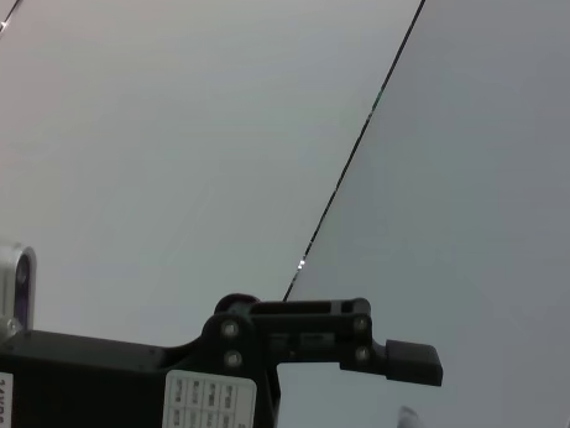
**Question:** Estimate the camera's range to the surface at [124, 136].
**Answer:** 76.4 cm

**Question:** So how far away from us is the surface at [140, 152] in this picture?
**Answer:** 77.3 cm

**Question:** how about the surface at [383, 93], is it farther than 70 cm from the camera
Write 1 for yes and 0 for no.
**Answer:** 1

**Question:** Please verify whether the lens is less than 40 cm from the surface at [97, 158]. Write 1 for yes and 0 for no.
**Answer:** 0

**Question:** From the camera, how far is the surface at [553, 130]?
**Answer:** 69.6 cm

